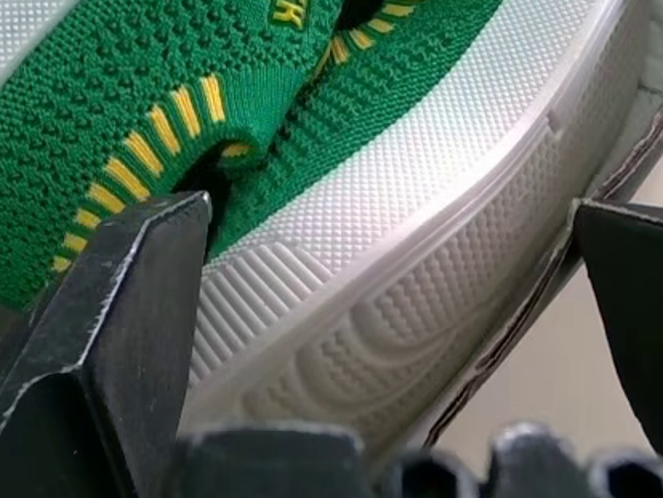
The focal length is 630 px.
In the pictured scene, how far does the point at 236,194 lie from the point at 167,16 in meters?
0.034

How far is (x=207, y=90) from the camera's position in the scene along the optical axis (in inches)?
4.44

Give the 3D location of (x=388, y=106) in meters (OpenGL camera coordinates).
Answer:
(0.010, 0.026, -0.115)

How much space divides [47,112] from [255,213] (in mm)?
38

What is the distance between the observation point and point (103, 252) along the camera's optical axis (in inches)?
2.82

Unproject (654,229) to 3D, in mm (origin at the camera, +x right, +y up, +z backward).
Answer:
(40, 2, -77)

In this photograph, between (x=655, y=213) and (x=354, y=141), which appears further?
(x=354, y=141)

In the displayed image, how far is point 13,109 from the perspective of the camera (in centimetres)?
10.2

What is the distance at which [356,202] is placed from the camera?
0.101m

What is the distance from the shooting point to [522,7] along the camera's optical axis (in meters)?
0.119

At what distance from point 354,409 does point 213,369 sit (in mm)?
27

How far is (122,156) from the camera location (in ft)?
0.356

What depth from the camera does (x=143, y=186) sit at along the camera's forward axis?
0.110 m

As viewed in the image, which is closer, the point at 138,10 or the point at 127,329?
the point at 127,329

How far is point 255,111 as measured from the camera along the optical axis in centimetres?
11.5

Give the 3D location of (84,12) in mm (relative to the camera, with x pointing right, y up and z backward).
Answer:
(-42, 40, -105)

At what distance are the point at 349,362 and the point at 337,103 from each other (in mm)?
50

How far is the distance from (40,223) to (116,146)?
0.058ft

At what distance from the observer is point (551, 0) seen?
117 millimetres
